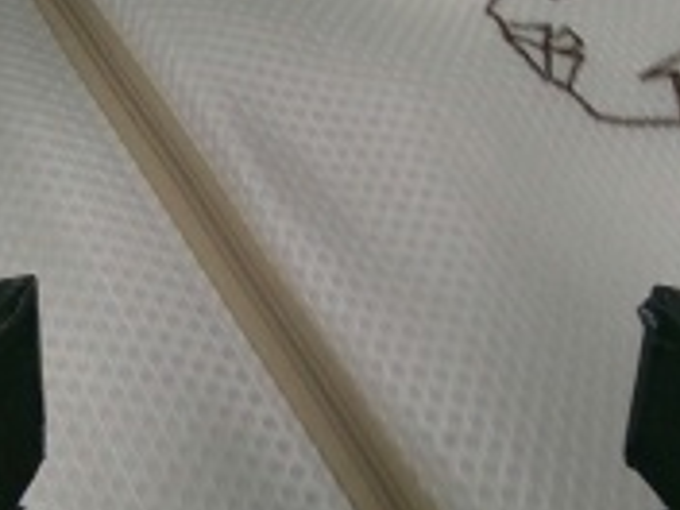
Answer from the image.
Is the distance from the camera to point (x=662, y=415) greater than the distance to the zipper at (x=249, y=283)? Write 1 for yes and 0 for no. 0
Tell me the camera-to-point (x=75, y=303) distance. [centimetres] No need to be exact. ~17 centimeters
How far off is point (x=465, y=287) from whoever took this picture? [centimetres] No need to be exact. ~18 centimeters
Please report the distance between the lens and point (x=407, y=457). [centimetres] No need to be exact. ~16 centimeters
